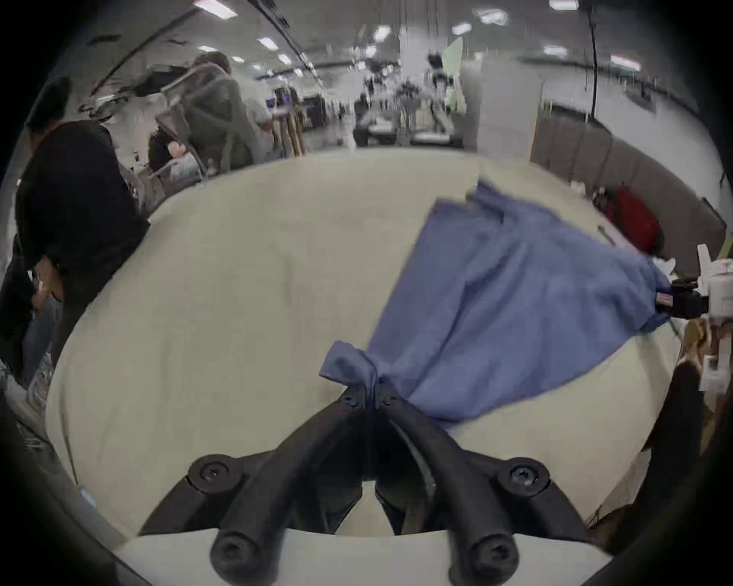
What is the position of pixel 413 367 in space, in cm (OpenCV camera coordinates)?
(3.4, 5.4, 15.1)

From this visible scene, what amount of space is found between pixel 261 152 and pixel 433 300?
1166 millimetres

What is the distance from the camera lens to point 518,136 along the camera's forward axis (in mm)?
2085

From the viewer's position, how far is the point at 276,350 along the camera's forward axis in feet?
0.610

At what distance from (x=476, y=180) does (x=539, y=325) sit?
0.496 metres

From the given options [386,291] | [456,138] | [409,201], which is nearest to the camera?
[386,291]

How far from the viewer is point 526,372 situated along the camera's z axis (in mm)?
143

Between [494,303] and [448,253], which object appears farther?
[448,253]

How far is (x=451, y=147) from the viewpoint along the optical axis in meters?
2.304

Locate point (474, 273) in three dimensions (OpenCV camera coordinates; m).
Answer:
(0.113, -0.021, 0.211)

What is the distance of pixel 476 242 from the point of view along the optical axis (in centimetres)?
25.7

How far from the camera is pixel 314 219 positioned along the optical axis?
13.83 inches

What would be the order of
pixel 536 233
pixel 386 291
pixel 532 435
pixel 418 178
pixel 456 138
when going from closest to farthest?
pixel 532 435, pixel 386 291, pixel 536 233, pixel 418 178, pixel 456 138

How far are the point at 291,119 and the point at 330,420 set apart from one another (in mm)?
2000

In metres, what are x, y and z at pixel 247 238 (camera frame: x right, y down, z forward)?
(-0.205, -0.094, 0.329)

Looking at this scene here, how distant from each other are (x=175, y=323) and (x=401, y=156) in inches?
31.09

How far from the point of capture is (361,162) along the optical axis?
2.013 ft

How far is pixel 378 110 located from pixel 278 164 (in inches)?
125.47

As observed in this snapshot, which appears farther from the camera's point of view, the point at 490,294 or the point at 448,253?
the point at 448,253

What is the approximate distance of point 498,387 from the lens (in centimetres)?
13.8

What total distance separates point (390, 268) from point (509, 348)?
157mm

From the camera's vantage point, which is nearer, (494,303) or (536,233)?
(494,303)

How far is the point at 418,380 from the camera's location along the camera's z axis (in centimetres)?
14.3
